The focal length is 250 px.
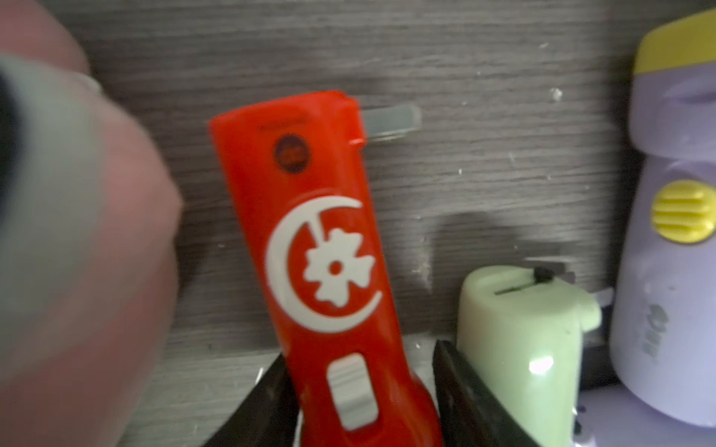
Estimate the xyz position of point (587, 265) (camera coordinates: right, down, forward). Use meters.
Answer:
(0.088, 0.019, 0.099)

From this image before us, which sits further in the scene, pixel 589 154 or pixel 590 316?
pixel 589 154

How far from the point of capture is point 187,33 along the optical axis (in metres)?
0.072

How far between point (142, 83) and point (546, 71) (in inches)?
4.90

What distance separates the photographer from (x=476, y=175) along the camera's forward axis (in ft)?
0.287

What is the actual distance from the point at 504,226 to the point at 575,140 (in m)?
0.035

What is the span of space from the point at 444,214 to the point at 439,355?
0.145 feet

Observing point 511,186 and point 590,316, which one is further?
point 511,186

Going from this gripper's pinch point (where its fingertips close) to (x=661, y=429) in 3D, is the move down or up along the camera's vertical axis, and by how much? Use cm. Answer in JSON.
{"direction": "down", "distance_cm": 2.1}

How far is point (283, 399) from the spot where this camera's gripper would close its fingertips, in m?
0.036

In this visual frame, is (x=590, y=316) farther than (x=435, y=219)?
No

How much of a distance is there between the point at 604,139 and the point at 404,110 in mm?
70

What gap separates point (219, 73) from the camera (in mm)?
75

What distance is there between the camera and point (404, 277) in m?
0.097

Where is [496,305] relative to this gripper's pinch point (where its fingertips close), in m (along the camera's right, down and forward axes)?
(0.037, -0.026, -0.024)

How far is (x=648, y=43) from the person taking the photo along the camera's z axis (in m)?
0.071

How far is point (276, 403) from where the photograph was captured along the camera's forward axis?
6.3cm

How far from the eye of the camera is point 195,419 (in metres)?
0.107

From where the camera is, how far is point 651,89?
0.071 meters

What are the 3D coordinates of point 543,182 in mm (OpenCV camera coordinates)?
(63, -11, 89)

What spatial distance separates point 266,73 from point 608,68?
0.109 m

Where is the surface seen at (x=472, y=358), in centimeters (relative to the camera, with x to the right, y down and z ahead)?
(3.3, 4.1, 7.6)

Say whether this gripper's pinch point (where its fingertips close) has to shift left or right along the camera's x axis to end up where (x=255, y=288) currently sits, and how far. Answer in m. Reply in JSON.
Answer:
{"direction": "left", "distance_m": 0.041}

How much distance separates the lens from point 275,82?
0.077m

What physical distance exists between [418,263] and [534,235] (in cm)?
4.5
